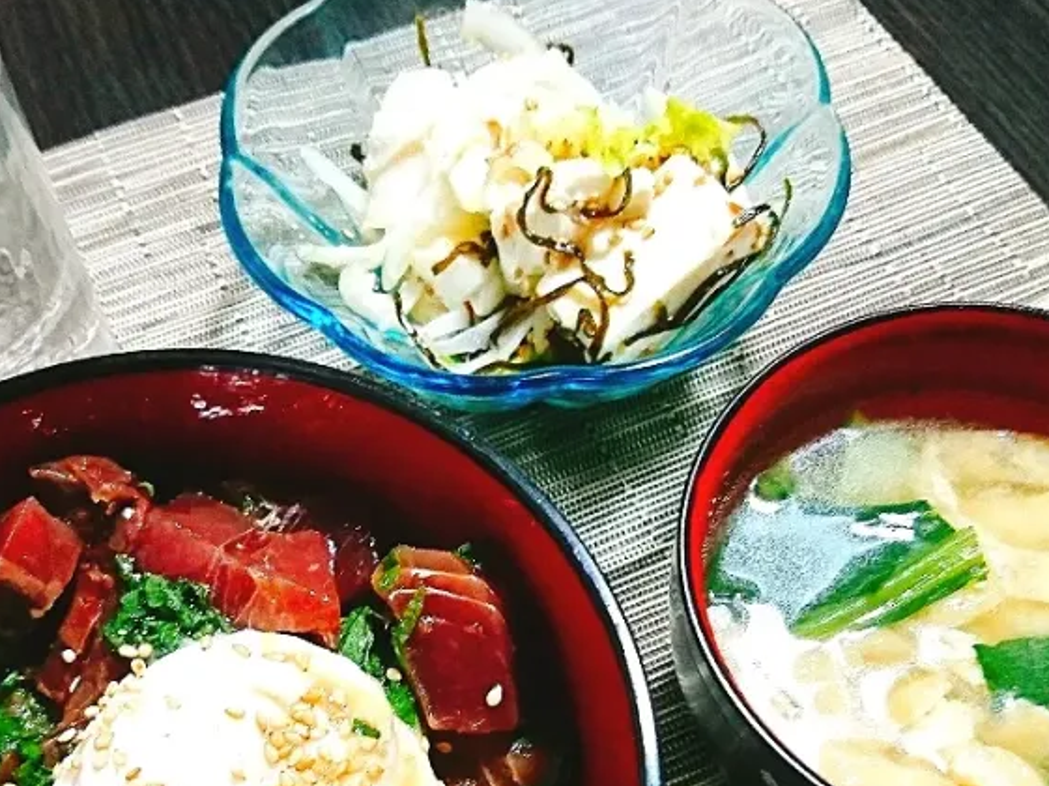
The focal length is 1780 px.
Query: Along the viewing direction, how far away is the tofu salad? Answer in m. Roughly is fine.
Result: Close to 0.30 meters.
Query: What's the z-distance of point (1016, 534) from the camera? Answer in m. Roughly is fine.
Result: Approximately 0.28 meters.
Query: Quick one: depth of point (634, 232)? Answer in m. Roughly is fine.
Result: The depth is 0.30 meters.
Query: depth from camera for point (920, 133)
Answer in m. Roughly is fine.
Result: It's about 0.37 meters away.
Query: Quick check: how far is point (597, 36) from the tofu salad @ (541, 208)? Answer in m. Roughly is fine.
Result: About 0.07 meters.
